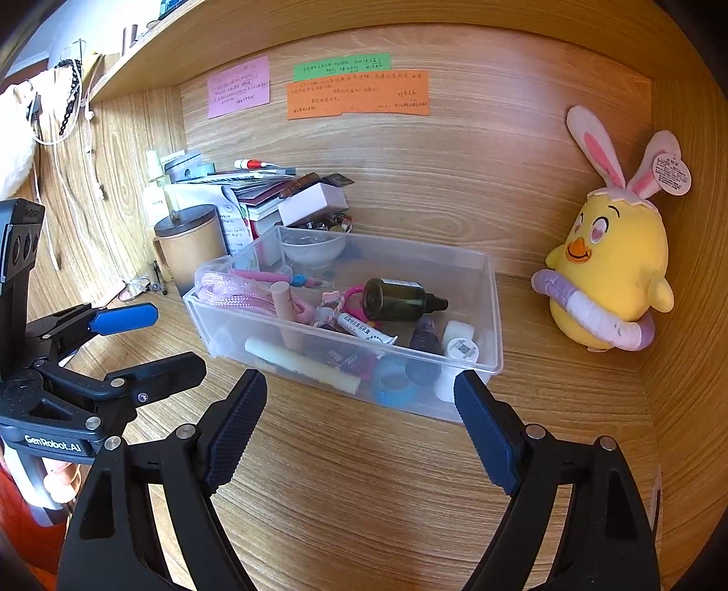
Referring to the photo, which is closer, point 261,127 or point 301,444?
point 301,444

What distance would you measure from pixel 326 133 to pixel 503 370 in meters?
0.37

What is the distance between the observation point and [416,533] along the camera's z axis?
5.16 inches

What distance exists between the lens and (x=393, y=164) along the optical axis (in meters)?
0.34

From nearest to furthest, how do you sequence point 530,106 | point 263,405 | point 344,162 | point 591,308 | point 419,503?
point 263,405 < point 419,503 < point 591,308 < point 530,106 < point 344,162

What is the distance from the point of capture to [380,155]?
34.4 centimetres

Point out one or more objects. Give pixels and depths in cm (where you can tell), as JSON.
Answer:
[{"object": "lidded brown mug", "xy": [191, 246], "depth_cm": 29.2}, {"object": "cream tube", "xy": [300, 364], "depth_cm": 21.6}, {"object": "blue ring", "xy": [394, 384]}, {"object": "bagged pink cord", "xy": [237, 291]}, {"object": "dark green bottle", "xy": [396, 300], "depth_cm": 25.6}, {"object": "purple bottle", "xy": [426, 337], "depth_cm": 22.1}]

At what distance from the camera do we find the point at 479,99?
0.25m

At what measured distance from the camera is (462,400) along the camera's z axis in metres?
0.10

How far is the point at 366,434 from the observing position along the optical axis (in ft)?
0.64

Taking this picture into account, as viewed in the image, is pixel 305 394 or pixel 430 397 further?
pixel 305 394

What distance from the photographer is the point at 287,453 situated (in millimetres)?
183

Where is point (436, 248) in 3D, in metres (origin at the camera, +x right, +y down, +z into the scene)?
(0.080, -0.055, 0.280)

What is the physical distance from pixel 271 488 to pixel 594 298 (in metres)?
0.31

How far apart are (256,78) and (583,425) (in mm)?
602

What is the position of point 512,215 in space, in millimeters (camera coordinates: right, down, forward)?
(204, -114, 321)

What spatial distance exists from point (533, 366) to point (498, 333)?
10.8 cm

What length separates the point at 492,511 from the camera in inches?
5.30
